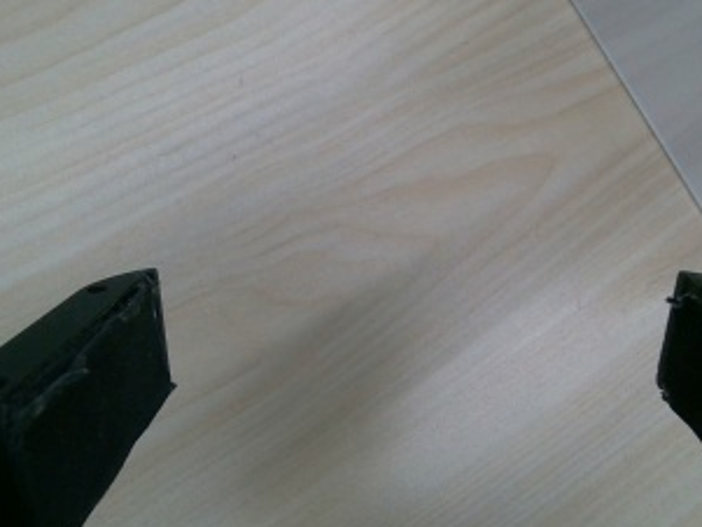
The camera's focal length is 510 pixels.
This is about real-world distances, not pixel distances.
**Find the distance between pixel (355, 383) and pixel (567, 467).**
0.079 m

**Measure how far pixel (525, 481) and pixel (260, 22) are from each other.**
0.185 m

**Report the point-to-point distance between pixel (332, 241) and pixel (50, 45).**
0.116 m

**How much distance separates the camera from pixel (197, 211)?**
0.170 m

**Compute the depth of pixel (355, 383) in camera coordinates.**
0.168 m

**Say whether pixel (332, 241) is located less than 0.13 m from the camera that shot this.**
no

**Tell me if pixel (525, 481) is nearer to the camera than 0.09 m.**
no

